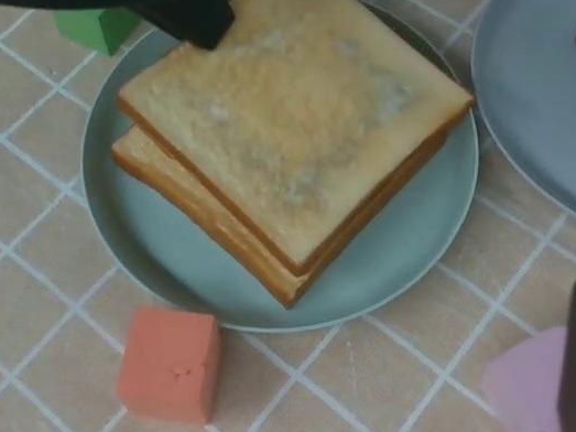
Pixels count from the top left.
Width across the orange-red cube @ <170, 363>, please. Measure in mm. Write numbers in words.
Forty millimetres.
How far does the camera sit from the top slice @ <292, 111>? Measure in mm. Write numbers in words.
Four hundred fifty-six millimetres.
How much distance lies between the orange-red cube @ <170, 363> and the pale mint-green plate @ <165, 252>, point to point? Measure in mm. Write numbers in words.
Seventy-three millimetres.
